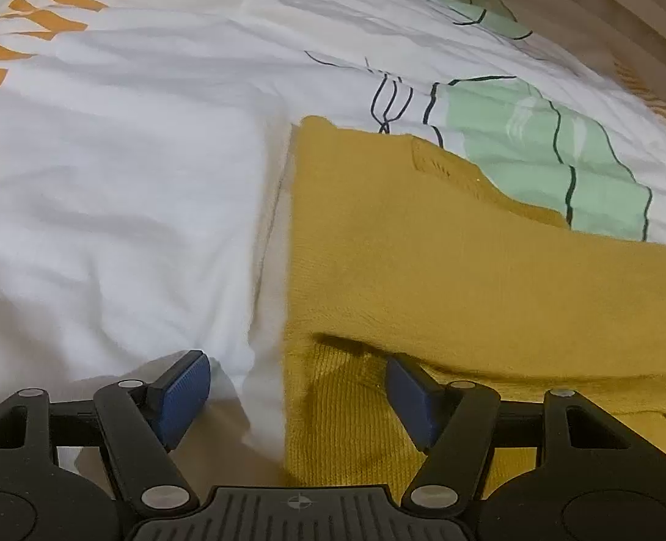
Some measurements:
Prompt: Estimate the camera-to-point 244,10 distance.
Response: 342 millimeters

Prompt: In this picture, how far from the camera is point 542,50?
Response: 627 millimeters

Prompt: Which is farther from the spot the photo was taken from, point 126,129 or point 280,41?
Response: point 280,41

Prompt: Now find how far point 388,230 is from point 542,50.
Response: 641 millimeters

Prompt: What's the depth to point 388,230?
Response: 191 millimeters

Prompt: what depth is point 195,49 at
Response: 273 millimeters

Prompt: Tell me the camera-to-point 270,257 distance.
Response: 173 millimeters

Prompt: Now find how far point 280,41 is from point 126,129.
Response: 182 millimeters

